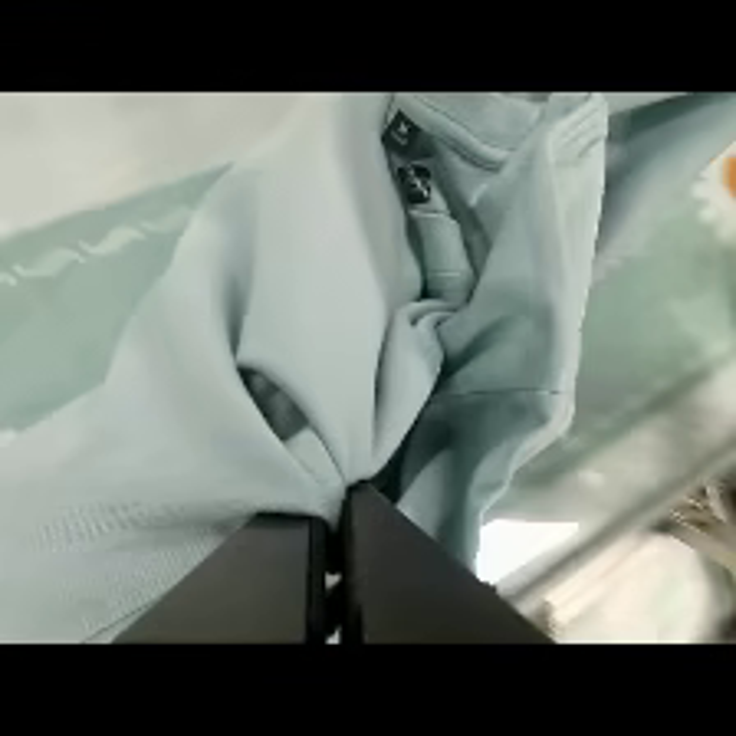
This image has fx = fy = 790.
Measured from the camera, pixel <731, 412> is 63.8 centimeters away.
The camera is separated from pixel <264, 113> by 45.1 centimeters.
Weighing pixel <73, 376> against pixel <589, 507> for camera distance, the nearer is pixel <73, 376>.
Pixel <96, 317> has a depth from the camera of 40.3 centimeters.
As the crow flies, pixel <96, 317> to pixel <73, 376> is 3.2 centimeters.
Looking through the camera, pixel <625, 487> is about 58.0 centimeters away.
The range from the camera to pixel <579, 432> is 56.1 centimeters.
